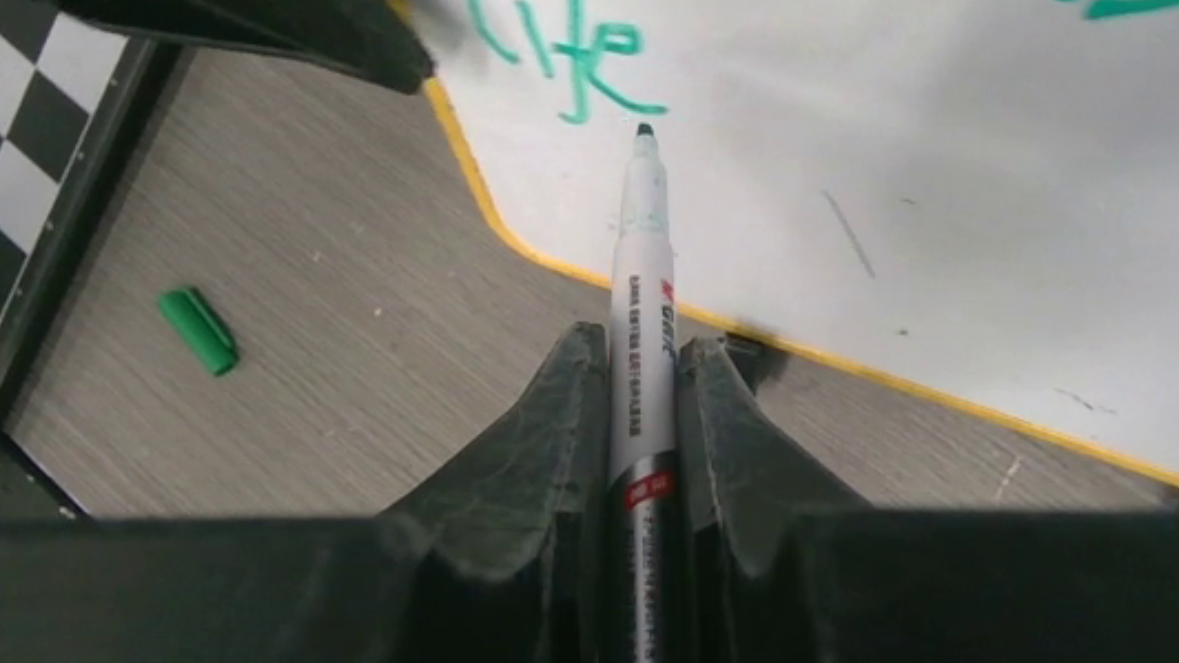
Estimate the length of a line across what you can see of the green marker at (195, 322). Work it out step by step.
Real size ≈ 4.1 cm
Edge pixels: (171, 291), (232, 368)
Size in pixels = √((232 - 171)² + (368 - 291)²) = 98 px
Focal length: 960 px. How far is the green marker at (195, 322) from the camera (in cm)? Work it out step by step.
Depth = focal length · real size / size in pixels = 960 · 4.1 / 98 = 40.2 cm
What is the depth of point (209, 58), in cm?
38.7
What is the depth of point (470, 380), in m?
0.360
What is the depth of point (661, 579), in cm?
10.5
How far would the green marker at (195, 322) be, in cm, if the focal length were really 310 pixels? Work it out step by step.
Depth = focal length · real size / size in pixels = 310 · 4.1 / 98 = 13.0 cm
